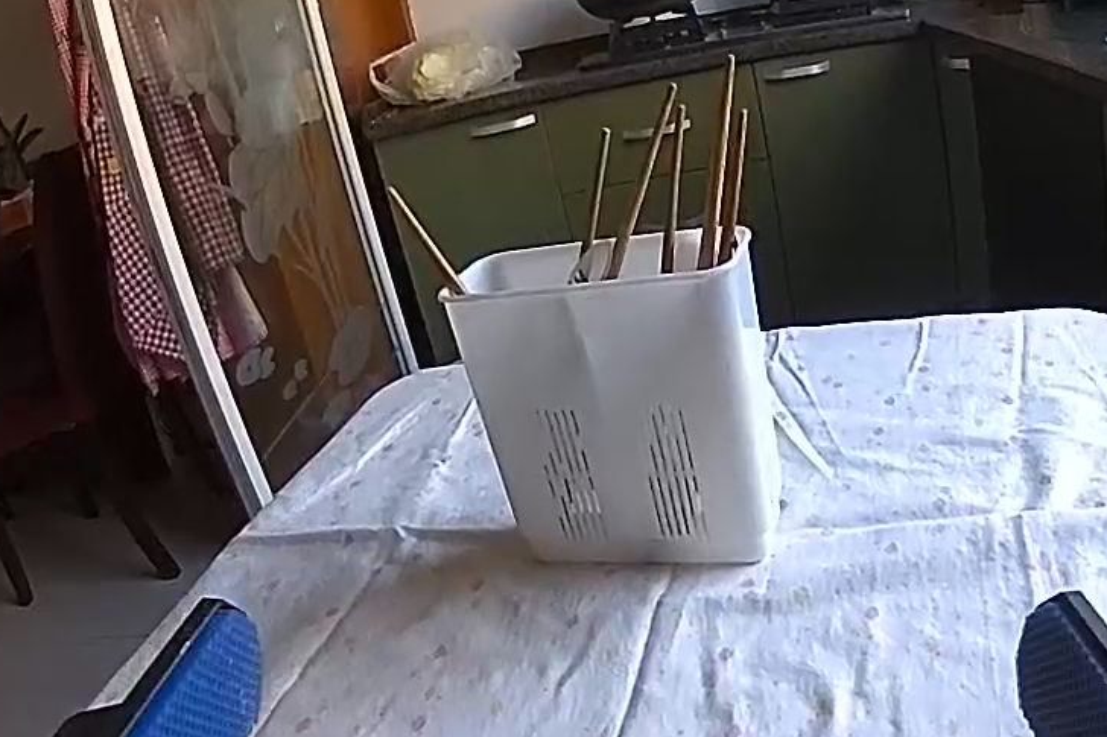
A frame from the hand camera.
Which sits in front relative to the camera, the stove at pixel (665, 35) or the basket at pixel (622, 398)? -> the basket
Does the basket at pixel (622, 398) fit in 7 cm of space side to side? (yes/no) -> no
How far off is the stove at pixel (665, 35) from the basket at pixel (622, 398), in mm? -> 1892 mm
